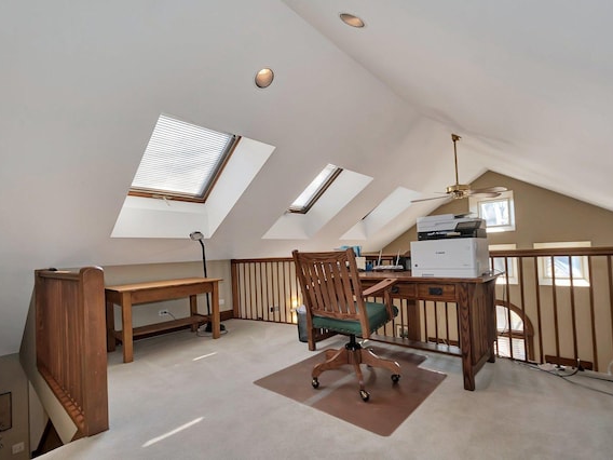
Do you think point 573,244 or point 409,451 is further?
point 573,244

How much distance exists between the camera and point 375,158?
470 centimetres

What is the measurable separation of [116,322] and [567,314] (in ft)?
24.8

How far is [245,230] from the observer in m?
4.52

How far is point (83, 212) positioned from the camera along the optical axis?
2.91 metres

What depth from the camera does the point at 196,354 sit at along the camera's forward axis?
341 cm

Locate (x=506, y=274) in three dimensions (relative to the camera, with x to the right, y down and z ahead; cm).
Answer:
(185, 41, 303)

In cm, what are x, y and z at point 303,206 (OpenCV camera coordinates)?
(-5, -40, 563)

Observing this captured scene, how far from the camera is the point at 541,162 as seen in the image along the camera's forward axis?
12.6 ft

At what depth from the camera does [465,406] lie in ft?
6.93

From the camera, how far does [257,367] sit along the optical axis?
2.93 meters

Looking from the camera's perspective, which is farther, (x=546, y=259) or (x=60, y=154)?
(x=546, y=259)

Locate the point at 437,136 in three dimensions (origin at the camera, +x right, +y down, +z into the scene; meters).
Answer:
(2.04, -1.46, 5.11)

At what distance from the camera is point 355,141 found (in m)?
4.15

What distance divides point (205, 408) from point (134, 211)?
2.39 metres

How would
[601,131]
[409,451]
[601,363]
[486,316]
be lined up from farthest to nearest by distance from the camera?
[601,363], [486,316], [601,131], [409,451]

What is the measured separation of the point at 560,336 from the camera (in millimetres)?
6202

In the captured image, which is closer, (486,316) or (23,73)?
(23,73)

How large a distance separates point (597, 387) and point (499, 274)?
3.16ft

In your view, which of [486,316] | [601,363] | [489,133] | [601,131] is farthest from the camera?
[601,363]

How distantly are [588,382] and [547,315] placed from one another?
15.9 feet

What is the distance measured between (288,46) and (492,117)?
183cm

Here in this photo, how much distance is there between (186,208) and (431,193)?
16.6 ft
